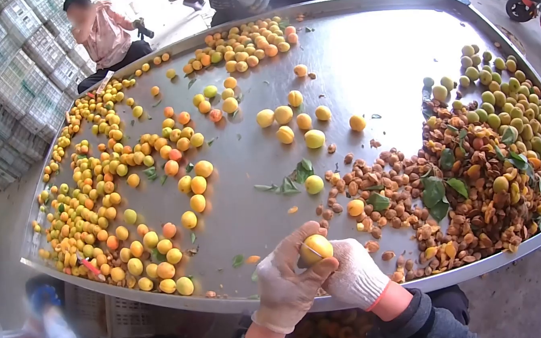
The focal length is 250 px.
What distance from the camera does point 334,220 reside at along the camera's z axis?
18.63 inches

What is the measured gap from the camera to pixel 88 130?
929 millimetres

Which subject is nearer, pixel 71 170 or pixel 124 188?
pixel 124 188

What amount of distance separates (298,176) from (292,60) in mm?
423

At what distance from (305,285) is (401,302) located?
0.133 meters

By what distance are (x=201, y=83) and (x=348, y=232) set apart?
682 millimetres

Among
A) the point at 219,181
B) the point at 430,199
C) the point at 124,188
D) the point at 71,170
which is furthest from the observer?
the point at 71,170

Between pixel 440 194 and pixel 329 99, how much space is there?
37.1 cm

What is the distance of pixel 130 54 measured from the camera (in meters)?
1.324

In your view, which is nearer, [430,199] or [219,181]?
[430,199]

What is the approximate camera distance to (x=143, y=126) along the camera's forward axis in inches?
31.39

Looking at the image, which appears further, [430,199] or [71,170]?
[71,170]

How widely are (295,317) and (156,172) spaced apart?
0.572 meters

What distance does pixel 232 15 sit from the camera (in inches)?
36.28

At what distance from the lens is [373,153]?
20.13 inches

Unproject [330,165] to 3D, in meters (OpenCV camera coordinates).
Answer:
(0.130, -0.008, 0.531)

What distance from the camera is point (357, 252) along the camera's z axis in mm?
294

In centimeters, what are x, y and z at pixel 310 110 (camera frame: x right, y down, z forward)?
(10.5, -15.3, 63.5)

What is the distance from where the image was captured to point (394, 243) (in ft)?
1.358

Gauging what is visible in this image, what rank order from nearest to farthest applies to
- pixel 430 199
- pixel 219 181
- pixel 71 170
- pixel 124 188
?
pixel 430 199 < pixel 219 181 < pixel 124 188 < pixel 71 170

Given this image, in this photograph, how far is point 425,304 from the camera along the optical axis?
9.59 inches

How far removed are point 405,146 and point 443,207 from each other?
165mm

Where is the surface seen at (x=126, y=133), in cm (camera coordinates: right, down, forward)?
(-53.1, -13.3, 79.9)
